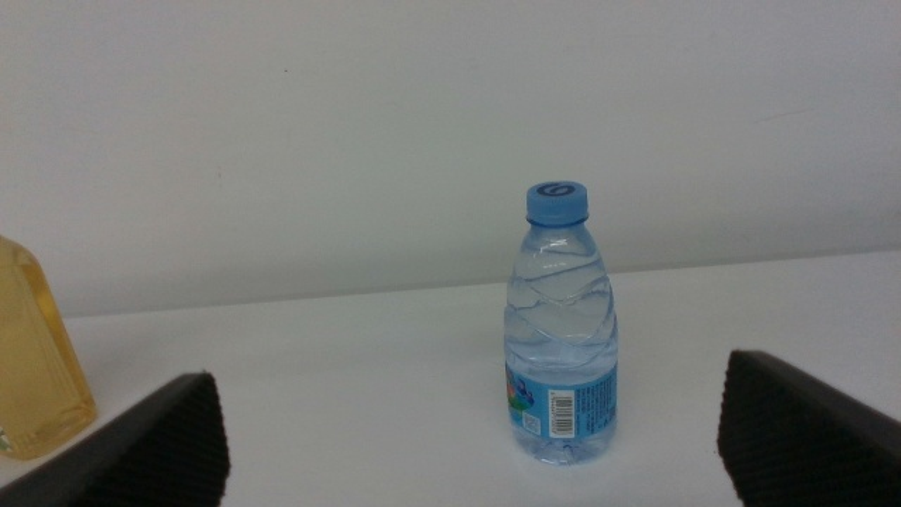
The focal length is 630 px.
the bottle at <561, 340> width estimate: 59 millimeters
the bottle at <561, 340> max extent: 161 millimeters
the blue cap at <555, 197> span across: 29 millimeters
viewer distance to the blue cap at <555, 197>: 312 millimeters
the bottle at <561, 340> camera range: 332 millimeters
